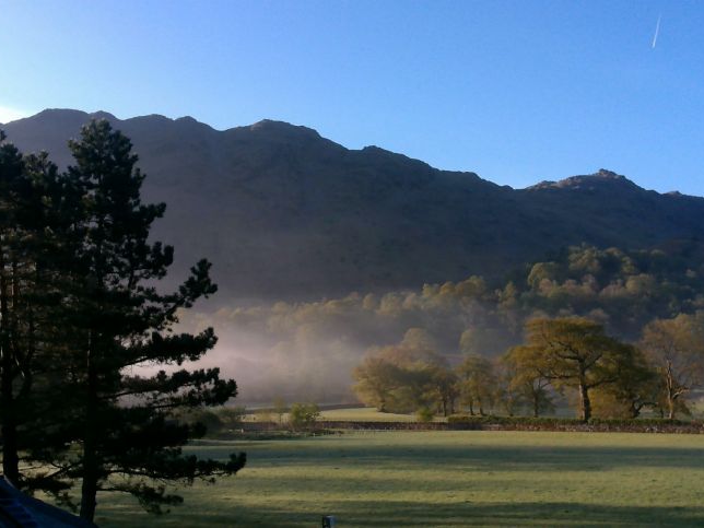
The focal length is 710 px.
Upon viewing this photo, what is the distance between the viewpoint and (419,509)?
65.8ft

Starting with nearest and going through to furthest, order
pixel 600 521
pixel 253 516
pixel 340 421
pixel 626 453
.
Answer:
pixel 600 521, pixel 253 516, pixel 626 453, pixel 340 421

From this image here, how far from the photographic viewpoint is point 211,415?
59.0 m

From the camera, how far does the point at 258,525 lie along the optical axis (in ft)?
62.4

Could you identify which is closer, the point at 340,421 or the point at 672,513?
the point at 672,513

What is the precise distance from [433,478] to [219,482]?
922 centimetres

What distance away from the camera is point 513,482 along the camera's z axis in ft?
84.0

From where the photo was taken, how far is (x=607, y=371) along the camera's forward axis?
6249 cm

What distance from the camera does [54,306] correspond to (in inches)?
710

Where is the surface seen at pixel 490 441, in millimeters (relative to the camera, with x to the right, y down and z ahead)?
(10040, 12847, 51239)

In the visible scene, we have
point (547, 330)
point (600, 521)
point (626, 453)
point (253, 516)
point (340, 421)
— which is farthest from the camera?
point (340, 421)

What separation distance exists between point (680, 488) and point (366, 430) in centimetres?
5246

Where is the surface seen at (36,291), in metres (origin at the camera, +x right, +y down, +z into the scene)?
(-8.13, 0.71, 18.92)

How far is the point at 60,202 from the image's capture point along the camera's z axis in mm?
18788

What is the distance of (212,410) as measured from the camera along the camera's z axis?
69.5 m

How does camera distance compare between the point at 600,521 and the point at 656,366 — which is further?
the point at 656,366

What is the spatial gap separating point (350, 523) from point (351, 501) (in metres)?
3.81

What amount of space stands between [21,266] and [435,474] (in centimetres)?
1763

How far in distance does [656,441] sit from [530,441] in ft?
28.0

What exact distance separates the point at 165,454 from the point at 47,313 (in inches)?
182

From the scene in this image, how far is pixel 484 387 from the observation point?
3046 inches

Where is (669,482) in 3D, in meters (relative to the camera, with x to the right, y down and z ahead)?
(11.01, 7.59, 24.16)

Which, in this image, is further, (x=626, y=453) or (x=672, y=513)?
(x=626, y=453)
